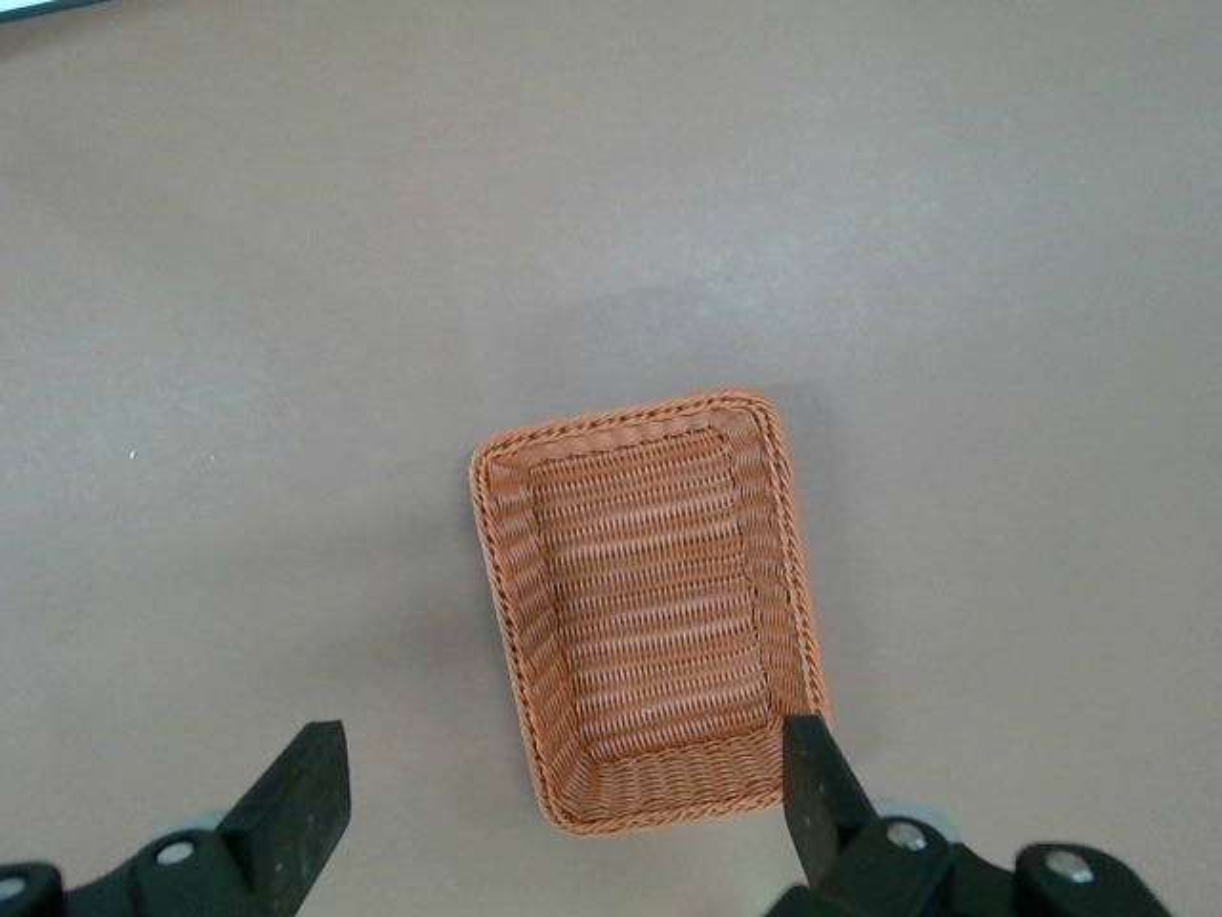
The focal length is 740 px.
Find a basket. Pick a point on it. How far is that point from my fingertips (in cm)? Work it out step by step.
Where the fingertips would meet: at (567, 730), depth: about 16.4 cm
Basket: at (638, 526), depth: about 62.6 cm
Ahead = object depth - fingertip depth = 62.6 - 16.4 = 46.2 cm
Right of the fingertips: about 3.0 cm
Down from the fingertips: about -0.5 cm
Distance = sqrt(ahead^2 + right^2 + down^2) = sqrt(46.2^2 + 3.0^2 + (-0.5)^2) = 46.3 cm
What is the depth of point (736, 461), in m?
0.606
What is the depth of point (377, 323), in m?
0.617
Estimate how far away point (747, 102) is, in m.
0.583
